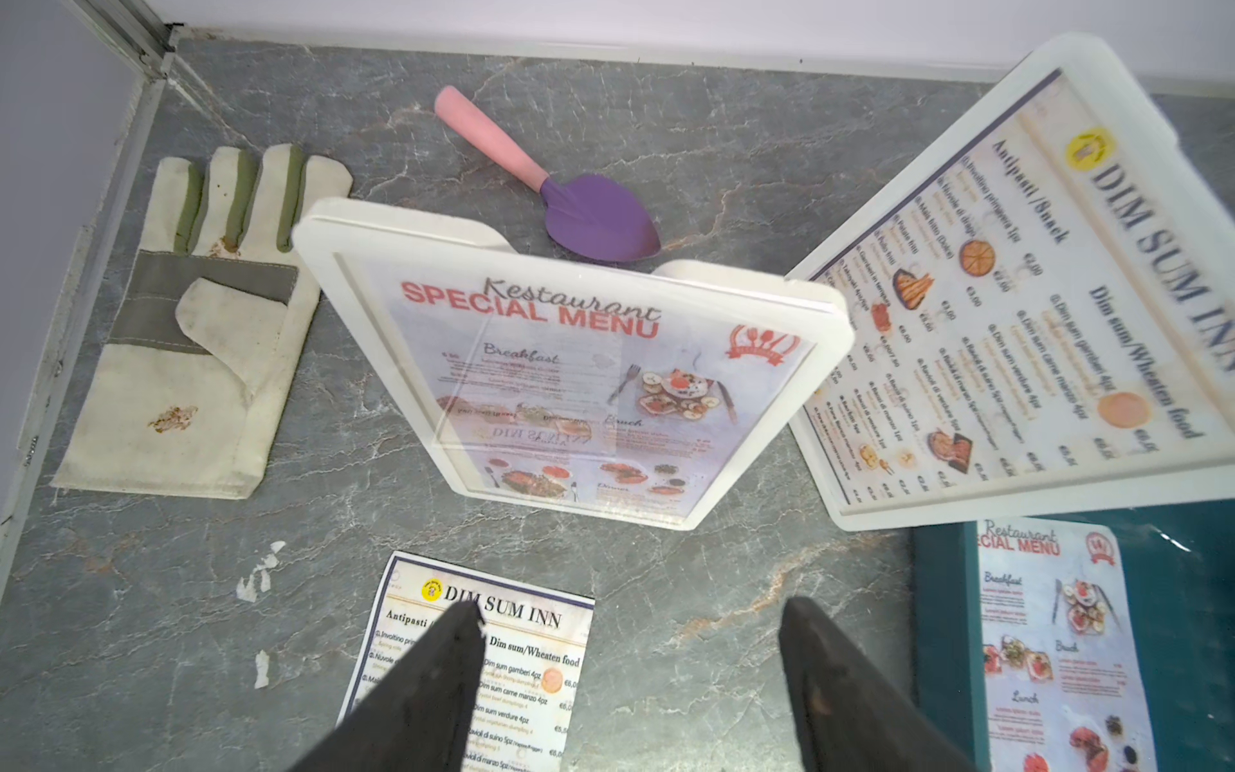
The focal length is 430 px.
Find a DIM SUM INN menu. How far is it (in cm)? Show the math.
Location: (1035, 371)
Opposite edges: (994, 92), (1029, 514)
Size in pixels = √((1029 − 994)² + (514 − 92)²) = 423 px
Actual size ≈ 18.1 cm
Distance from the camera = focal length × actual size / size in pixels = 430 × 18.1 / 423 = 18.4 cm
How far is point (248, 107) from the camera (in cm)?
37.9
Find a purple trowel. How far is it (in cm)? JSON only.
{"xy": [598, 220], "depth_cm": 36.1}
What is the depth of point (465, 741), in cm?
8.7
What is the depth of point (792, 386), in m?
0.152
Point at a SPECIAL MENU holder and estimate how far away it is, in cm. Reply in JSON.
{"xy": [589, 390], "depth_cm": 17.2}
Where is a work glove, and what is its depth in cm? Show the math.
Location: (177, 422)
Opposite edges: (152, 493), (269, 148)
Size in pixels = √((269 − 152)² + (493 − 148)²) = 364 px
Actual size ≈ 25.7 cm
Distance from the camera = focal length × actual size / size in pixels = 430 × 25.7 / 364 = 30.4 cm
